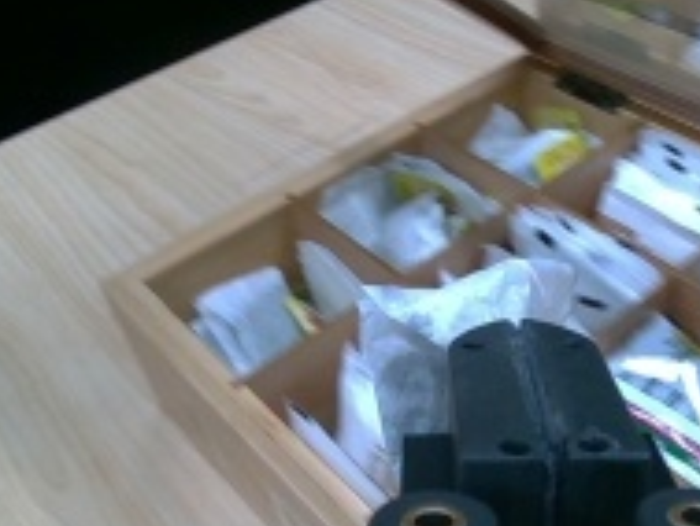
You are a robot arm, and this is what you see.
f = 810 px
The estimated depth of the surface at [416, 483] from the camera is 8.9 cm.
The estimated depth of the surface at [272, 427] from the camera is 24.7 cm.
The camera is separated from the surface at [605, 109] by 35.7 cm.
The distance from the camera to the surface at [575, 112] is 37.1 cm.
